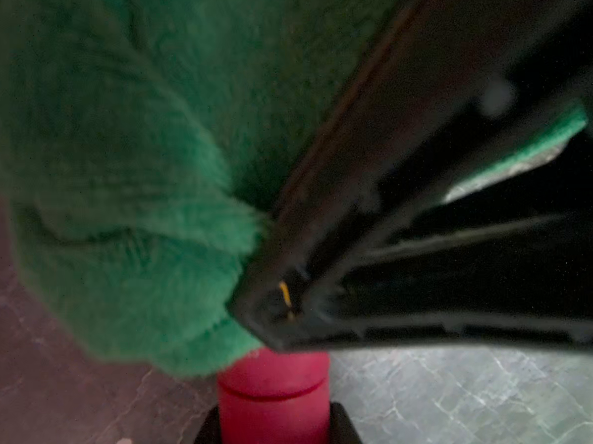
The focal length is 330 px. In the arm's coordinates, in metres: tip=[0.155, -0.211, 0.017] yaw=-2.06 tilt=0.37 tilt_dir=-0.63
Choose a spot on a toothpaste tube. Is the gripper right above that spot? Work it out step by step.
Toothpaste tube: at (272, 385)
Spot straight below the gripper: (274, 401)
Gap right in the picture ≈ -0.002 m
Gap up in the picture ≈ 0.021 m
Picture right, in the arm's axes = (cos(yaw), sin(yaw)) = (cos(-2.06), sin(-2.06)) = (-0.470, -0.883)
Picture up, in the arm's axes = (-sin(yaw), cos(yaw)) = (0.883, -0.470)
Move = gap right × picture right + gap up × picture up = -0.002 × (-0.470, -0.883) + 0.021 × (0.883, -0.470) = (0.019, -0.008) m
Goal = tip + move = (0.155, -0.211) + (0.019, -0.008) = (0.174, -0.219) m
Distance to move = √(0.019² + (-0.008)²) = 0.021 m
Lined up (within 0.02 m)? 0.021 ≥ 0.02, so no
